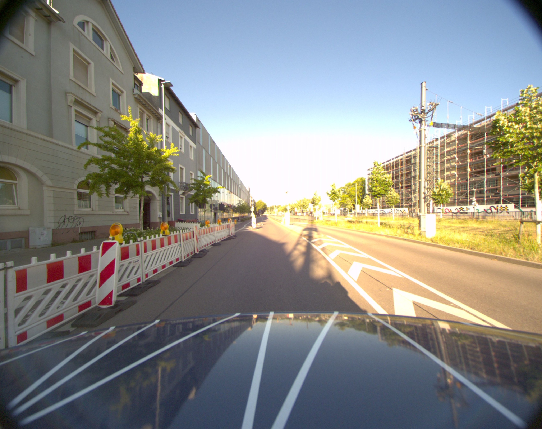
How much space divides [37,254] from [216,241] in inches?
285

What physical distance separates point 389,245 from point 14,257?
51.8 ft

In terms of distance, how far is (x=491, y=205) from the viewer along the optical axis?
117 feet

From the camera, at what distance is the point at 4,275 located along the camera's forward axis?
214 inches

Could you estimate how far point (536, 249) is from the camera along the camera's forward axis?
647cm

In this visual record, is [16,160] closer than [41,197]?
Yes

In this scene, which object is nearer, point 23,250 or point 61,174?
point 23,250

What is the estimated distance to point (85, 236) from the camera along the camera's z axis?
1106 cm

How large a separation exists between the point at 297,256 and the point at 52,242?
38.5 feet

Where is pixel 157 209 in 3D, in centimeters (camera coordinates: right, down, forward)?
(-1103, -65, 1828)

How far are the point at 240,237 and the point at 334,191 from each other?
660 inches

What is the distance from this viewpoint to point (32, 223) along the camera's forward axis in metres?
8.60

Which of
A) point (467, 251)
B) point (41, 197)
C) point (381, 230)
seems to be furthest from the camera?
point (381, 230)

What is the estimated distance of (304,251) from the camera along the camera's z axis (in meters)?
8.52

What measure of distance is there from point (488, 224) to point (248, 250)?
27950 millimetres

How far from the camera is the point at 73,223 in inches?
405

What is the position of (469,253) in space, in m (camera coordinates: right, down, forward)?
(7.07, 1.30, 6.81)

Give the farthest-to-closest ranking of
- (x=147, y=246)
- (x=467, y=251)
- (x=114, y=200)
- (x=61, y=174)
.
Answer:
(x=114, y=200) > (x=61, y=174) > (x=467, y=251) > (x=147, y=246)

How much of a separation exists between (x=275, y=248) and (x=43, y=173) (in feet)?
37.6

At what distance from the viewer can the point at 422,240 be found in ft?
31.3

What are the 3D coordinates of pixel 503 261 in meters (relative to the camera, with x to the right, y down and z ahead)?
(6.62, 1.29, 5.45)

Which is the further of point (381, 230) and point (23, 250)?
point (381, 230)

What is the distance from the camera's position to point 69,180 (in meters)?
10.1
